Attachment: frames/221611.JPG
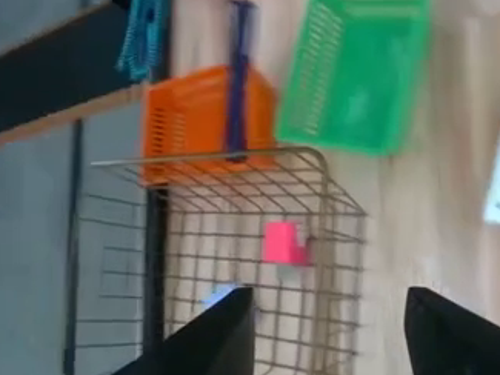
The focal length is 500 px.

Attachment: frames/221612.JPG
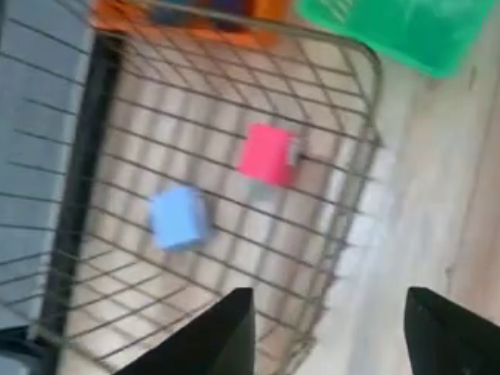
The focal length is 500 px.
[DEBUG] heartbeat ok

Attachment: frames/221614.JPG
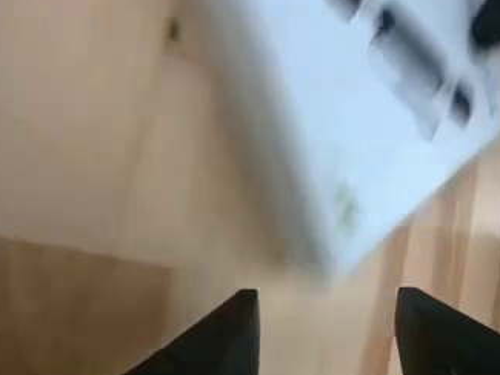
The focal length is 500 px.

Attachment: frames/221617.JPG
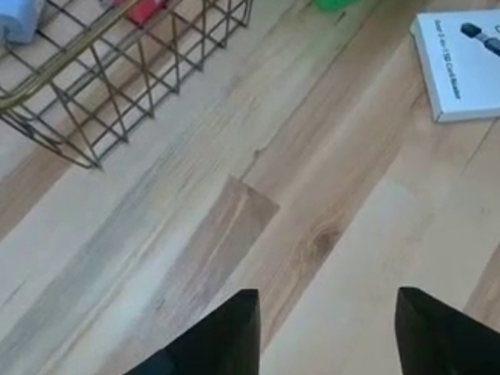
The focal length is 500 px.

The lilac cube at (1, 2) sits 0.360 meters from the camera.
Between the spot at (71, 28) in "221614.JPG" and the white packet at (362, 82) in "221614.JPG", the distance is 0.085 meters.
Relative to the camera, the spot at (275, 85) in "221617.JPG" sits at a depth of 0.364 meters.
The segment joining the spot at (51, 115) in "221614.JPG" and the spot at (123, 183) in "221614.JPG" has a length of 0.018 meters.
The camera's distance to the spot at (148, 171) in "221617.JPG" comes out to 0.340 meters.
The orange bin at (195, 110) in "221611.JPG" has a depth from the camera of 0.602 meters.
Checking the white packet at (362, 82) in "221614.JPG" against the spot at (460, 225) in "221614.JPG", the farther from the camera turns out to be the spot at (460, 225) in "221614.JPG".
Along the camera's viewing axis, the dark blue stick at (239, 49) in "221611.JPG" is 0.487 meters out.
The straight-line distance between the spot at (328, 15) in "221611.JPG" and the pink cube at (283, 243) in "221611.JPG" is 0.221 meters.
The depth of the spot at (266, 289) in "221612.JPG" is 0.388 meters.
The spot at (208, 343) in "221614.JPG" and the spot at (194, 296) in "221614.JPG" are 0.037 meters apart.
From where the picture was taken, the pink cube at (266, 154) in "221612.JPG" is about 0.360 meters away.
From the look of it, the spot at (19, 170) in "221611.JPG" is 2.514 meters from the camera.
